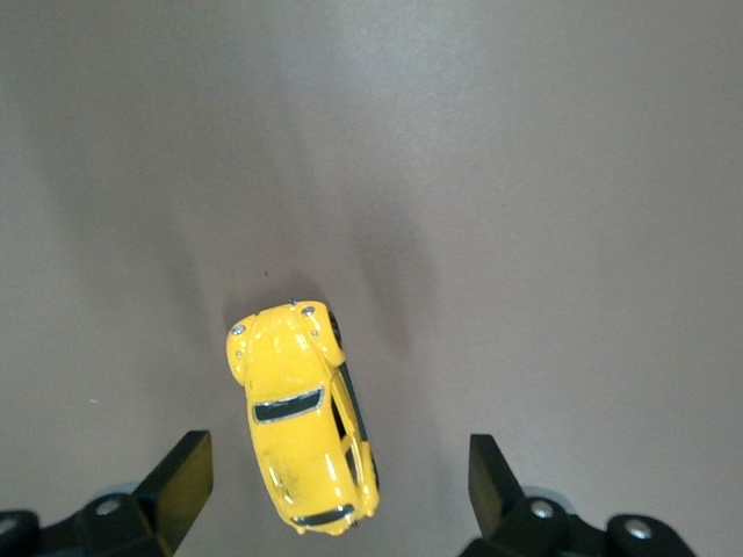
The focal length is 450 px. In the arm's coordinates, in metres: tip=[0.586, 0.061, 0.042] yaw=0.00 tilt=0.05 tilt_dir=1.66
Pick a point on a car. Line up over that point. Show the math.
Car: pixel (300, 414)
Going straight down, the gripper lands at: (348, 417)
Gap right in the image: about -0.018 m
Gap up in the image: about 0.006 m
Image right, in the arm's axes = (cos(yaw), sin(yaw)) = (cos(0.00), sin(0.00)) = (1.000, 0.000)
Image up, in the arm's axes = (-sin(yaw), cos(yaw)) = (0.000, 1.000)
Move = gap right * image right + gap up * image up = -0.018 * (1.000, 0.000) + 0.006 * (0.000, 1.000) = (-0.018, 0.006) m
Goal = tip + move = (0.586, 0.061) + (-0.018, 0.006) = (0.568, 0.067) m
Length of the move = sqrt((-0.018)^2 + 0.006^2) = 0.019 m
Lined up before moving (within 0.02 m)? 0.019 < 0.02, so yes
